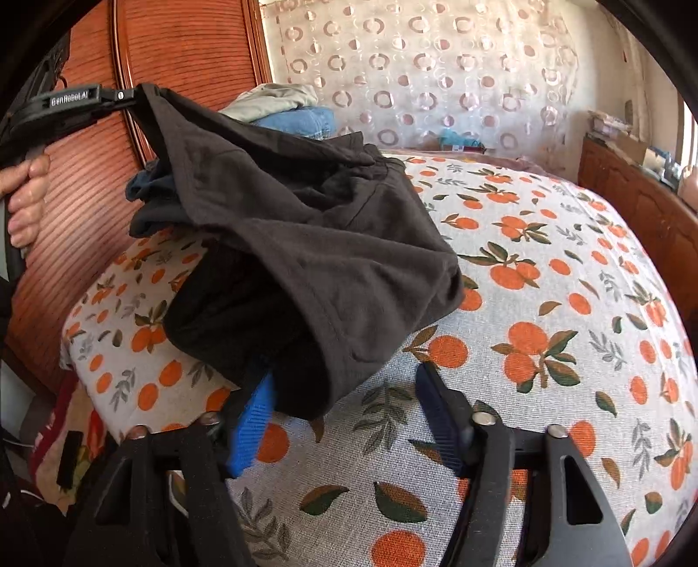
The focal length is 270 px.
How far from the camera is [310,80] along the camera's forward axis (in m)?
1.60

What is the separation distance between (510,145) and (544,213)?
1.87m

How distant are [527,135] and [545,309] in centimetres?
203.3

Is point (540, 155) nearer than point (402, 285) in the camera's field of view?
No

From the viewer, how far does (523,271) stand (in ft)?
0.48

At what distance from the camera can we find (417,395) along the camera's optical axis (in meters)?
0.10

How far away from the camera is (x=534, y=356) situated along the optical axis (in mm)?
103

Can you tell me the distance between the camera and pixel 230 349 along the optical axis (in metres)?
0.12

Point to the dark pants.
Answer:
(306,244)

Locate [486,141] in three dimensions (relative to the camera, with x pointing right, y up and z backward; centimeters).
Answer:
(99.5, 111.8, -151.6)

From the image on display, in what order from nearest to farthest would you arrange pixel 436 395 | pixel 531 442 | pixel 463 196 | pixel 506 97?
pixel 531 442 < pixel 436 395 < pixel 463 196 < pixel 506 97

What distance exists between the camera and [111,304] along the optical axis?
17.4cm

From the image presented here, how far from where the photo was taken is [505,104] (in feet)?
4.18

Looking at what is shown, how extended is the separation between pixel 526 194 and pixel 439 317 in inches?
8.47

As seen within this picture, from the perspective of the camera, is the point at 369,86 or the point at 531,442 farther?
the point at 369,86

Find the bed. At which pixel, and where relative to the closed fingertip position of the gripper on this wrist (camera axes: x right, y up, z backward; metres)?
(545, 349), offset (0.095, 0.012, 0.024)

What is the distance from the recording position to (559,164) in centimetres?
134.4

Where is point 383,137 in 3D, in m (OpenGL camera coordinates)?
(0.280, 1.215, -1.783)

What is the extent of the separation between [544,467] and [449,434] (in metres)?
0.03
